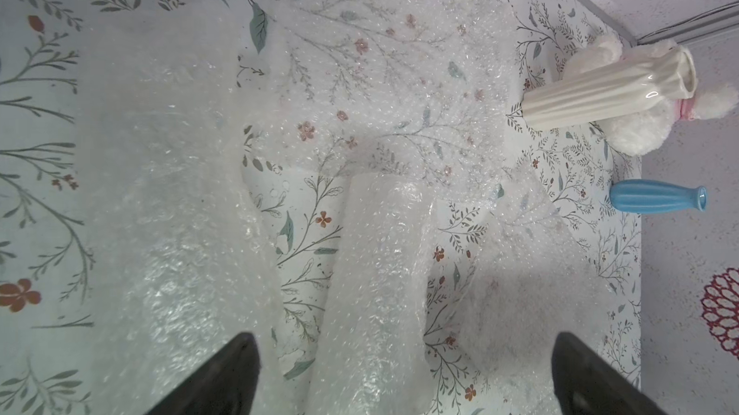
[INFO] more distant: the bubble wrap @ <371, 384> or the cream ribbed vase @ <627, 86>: cream ribbed vase
